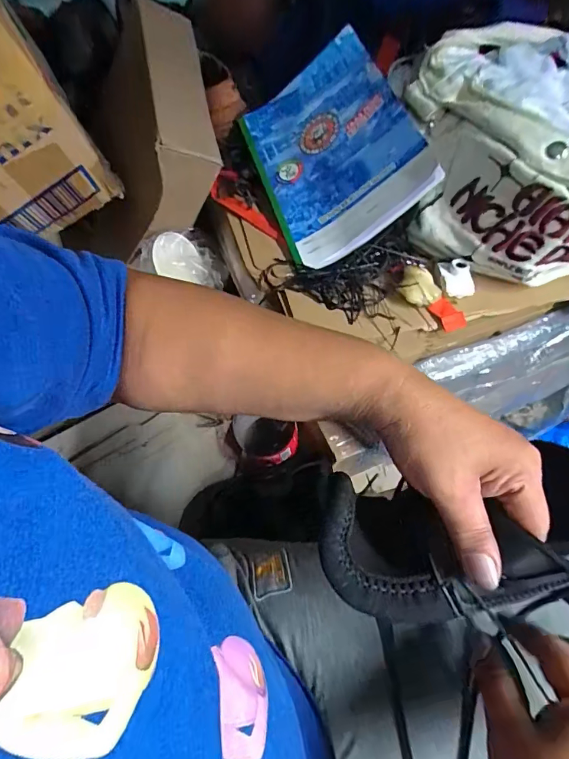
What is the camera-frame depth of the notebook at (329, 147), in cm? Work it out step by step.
Opposite edges: (284, 88), (383, 231)
Actual span parallel to the image plane ≈ 19.0 cm
Span in pixels = √((383 − 284)² + (231 − 88)²) = 174 px
Focal length ≈ 430 px
Distance from the camera = focal length × actual span / span in pixels = 430 × 19.0 / 174 = 47.0 cm
